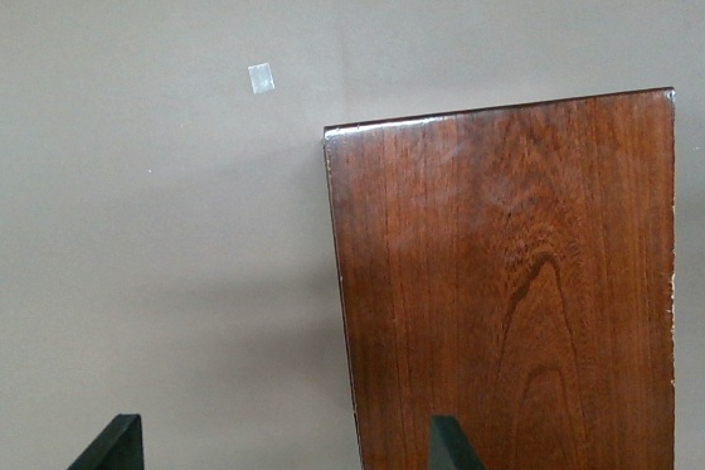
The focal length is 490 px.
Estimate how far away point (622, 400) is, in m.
0.391
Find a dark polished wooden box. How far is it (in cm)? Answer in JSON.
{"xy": [516, 301], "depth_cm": 37.5}
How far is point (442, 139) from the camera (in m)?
0.354
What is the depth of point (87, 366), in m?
0.597
